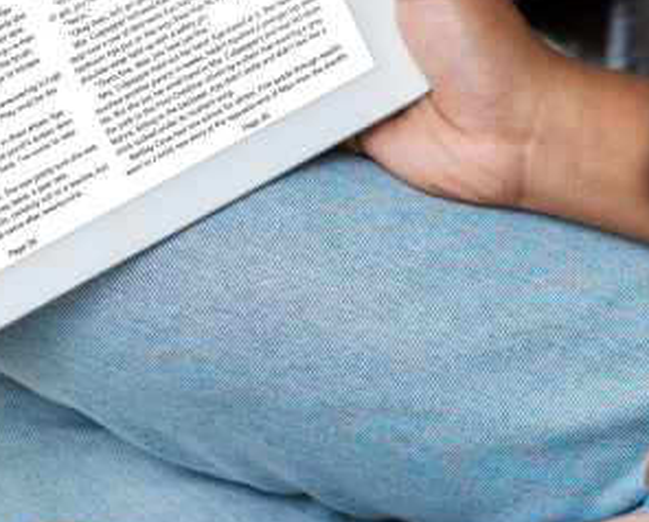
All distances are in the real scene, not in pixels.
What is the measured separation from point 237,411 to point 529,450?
0.15m

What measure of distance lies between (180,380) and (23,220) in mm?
113

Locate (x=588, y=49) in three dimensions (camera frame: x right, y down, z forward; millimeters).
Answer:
(227, -182, 931)

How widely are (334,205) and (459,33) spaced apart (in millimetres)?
115

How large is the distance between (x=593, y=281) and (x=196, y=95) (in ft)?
0.73

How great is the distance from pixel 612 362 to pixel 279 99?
0.22 m

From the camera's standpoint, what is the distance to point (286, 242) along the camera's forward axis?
0.57 meters

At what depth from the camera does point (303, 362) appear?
1.84ft

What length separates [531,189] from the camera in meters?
0.59

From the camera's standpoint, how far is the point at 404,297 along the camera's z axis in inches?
21.9

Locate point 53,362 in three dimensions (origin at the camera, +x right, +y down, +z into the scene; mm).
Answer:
(-143, 53, 597)

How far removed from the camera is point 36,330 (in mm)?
586

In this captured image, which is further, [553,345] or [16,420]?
[16,420]

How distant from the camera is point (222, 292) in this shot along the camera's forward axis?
0.57m

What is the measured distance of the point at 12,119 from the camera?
0.54 meters

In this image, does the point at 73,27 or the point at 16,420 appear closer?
the point at 73,27

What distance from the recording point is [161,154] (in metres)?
0.57

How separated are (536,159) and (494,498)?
18cm

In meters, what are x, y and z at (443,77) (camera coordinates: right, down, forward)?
(0.07, -0.10, 0.60)

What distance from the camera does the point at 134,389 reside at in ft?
1.93
